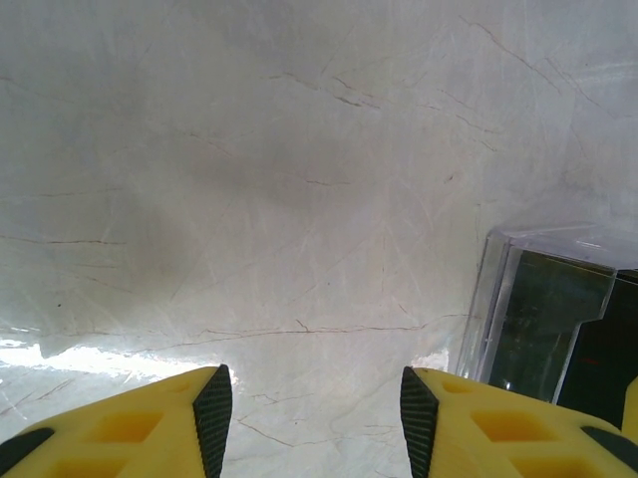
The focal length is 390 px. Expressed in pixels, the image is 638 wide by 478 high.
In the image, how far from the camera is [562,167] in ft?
0.63

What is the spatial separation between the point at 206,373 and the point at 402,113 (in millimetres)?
104

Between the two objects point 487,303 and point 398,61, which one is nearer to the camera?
point 398,61

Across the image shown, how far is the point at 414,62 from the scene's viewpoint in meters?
0.13

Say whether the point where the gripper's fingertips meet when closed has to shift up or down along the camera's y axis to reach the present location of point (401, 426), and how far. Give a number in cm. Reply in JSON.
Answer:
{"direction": "down", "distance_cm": 5.4}

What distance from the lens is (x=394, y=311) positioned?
162 millimetres

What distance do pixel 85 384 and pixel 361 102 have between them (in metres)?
0.12

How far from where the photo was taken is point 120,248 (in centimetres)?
10.3

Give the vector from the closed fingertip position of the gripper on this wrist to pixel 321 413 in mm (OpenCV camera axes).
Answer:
(3, 35, 65)

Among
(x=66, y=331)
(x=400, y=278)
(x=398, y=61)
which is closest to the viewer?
(x=66, y=331)

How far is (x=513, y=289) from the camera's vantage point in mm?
189

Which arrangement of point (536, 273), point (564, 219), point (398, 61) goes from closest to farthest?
point (398, 61) < point (536, 273) < point (564, 219)

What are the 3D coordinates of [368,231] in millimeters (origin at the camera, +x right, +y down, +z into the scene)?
(20, -3, 143)

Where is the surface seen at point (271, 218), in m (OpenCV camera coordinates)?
(-0.013, -0.007, 0.122)

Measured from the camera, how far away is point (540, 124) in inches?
6.88

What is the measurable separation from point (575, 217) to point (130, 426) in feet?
0.76

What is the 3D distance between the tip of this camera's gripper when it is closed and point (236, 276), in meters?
0.04

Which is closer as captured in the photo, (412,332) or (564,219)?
(412,332)

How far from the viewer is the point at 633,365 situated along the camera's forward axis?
155 mm

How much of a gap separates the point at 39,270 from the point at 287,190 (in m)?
0.07

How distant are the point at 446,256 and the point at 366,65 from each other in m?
0.09

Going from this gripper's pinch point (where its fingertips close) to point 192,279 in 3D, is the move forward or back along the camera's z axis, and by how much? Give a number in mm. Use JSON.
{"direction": "forward", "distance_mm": 22}

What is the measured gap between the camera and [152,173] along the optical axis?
102mm

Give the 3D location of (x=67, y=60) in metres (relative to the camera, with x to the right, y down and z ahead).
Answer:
(-0.055, -0.040, 0.086)

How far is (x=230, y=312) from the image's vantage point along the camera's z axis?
0.12m

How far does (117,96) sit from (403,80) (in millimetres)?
89

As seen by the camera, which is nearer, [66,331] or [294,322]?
[66,331]
